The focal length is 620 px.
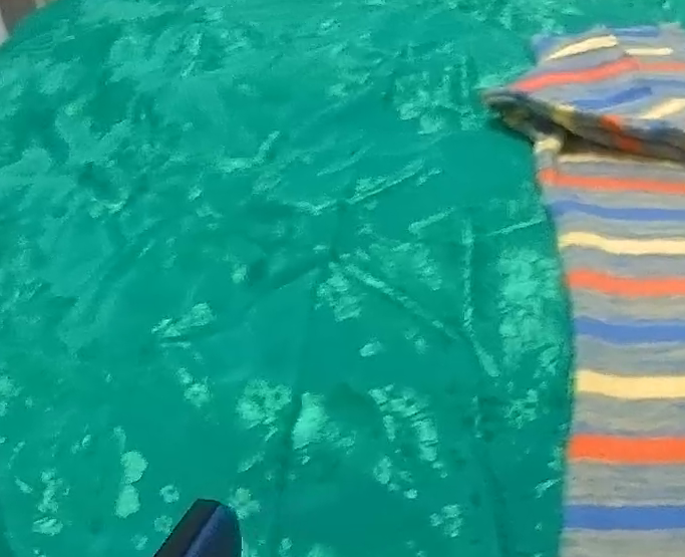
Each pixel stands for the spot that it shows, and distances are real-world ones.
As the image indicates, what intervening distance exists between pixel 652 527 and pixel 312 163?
0.284 meters

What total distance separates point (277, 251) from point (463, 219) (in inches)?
3.92

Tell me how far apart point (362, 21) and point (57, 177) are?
0.976 ft

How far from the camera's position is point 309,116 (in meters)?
0.427

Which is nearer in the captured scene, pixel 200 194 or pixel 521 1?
pixel 200 194

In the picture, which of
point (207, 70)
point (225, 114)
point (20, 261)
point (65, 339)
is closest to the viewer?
point (65, 339)

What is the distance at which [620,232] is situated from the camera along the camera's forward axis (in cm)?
28.4

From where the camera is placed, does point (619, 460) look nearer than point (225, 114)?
Yes

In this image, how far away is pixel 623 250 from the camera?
275mm

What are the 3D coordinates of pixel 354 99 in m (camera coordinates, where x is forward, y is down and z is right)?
(0.431, -0.127, 0.005)

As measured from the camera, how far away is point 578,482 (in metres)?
0.209

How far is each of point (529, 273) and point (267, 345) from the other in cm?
12.7

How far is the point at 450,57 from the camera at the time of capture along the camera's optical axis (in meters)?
0.456

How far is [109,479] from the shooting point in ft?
0.833

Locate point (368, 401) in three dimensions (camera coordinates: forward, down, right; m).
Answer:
(0.256, 0.051, 0.010)

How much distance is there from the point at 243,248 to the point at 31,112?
378mm

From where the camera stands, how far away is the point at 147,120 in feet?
1.560

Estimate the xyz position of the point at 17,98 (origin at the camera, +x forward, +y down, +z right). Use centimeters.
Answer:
(59.8, -20.0, -36.6)

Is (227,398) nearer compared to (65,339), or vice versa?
(227,398)

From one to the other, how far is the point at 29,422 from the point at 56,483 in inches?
1.62

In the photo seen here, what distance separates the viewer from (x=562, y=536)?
200mm

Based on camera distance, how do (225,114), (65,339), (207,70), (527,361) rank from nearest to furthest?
(527,361) < (65,339) < (225,114) < (207,70)

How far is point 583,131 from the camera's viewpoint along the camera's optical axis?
335 millimetres
